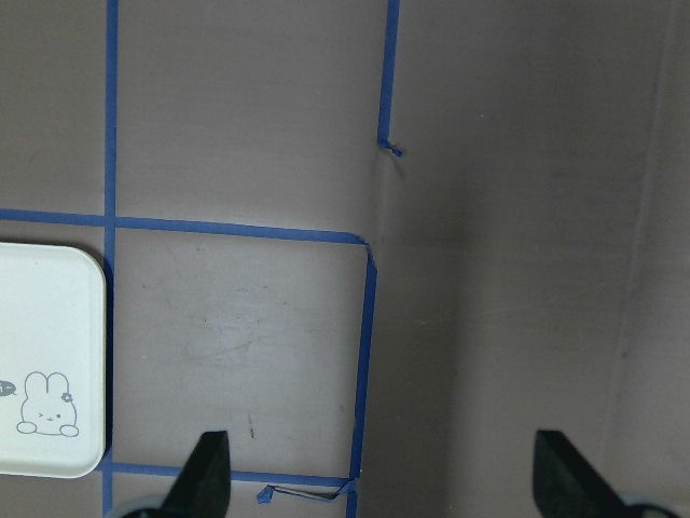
> So how far away from us is pixel <123, 181> in this picture, in centimeters?
44.8 cm from the camera.
> How far off is pixel <329, 303> from whoever took this picture, in centimeters?
Close to 46.5 cm.
> More than 90 cm between the camera and pixel <84, 346>? (yes/no)
No.
> How far back from the lens is pixel <606, 326>, in centimeters?
It's about 46.9 cm away.
